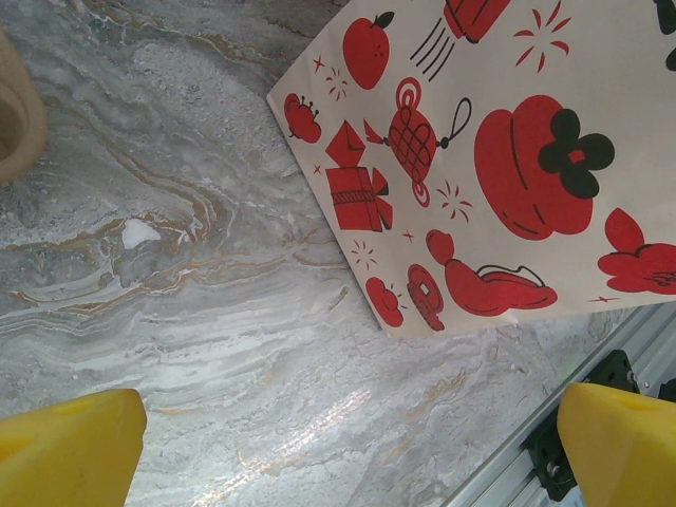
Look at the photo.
What distance is the paper bag at (507, 158) from the camera at? ~17.8 centimeters
What distance is the table at (158, 264) from the camera at? ~26.2 centimeters
What distance is the point at (216, 360) from the camera at? ~27.2 centimeters
What distance is the point at (98, 411) from the camera at? ~7.9 centimeters
What distance is the point at (469, 470) from the camera at? ~36.4 centimeters
What distance is the point at (540, 40) from the camera at? ~15.1 centimeters
Depth to the point at (461, 440), please. ~36.4 centimeters
